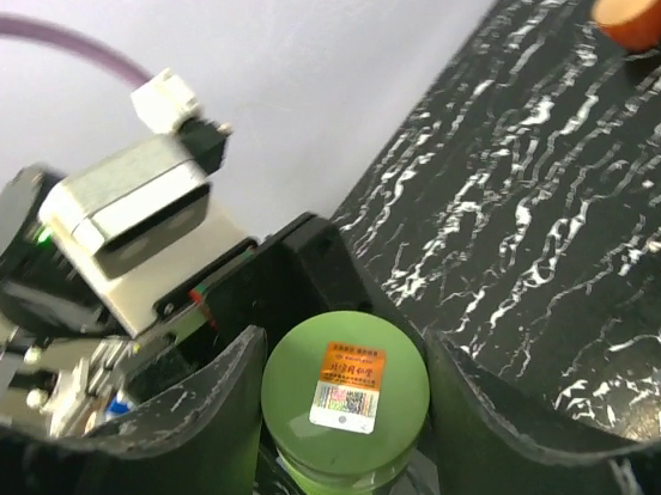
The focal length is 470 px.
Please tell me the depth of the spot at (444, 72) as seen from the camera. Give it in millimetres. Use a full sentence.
Seen from the camera, the spot at (444, 72) lies at a depth of 729 mm.

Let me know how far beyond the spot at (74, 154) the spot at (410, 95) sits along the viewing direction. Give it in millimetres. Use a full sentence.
In this image, the spot at (410, 95) is behind the spot at (74, 154) by roughly 108 mm.

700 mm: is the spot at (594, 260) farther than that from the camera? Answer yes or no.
No

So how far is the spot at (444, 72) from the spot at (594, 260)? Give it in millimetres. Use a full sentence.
distance from the spot at (444, 72) to the spot at (594, 260) is roughly 428 mm

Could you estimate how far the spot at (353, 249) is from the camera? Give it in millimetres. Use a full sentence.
Relative to the camera, the spot at (353, 249) sits at a depth of 697 mm.

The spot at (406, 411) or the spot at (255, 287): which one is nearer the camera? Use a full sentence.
Checking the spot at (406, 411) against the spot at (255, 287), the one with less depth is the spot at (406, 411).

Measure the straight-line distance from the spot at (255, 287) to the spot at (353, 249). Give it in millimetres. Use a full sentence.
From the spot at (255, 287) to the spot at (353, 249) it is 516 mm.

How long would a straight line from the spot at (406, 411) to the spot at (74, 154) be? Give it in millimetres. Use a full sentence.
The straight-line distance between the spot at (406, 411) and the spot at (74, 154) is 671 mm.

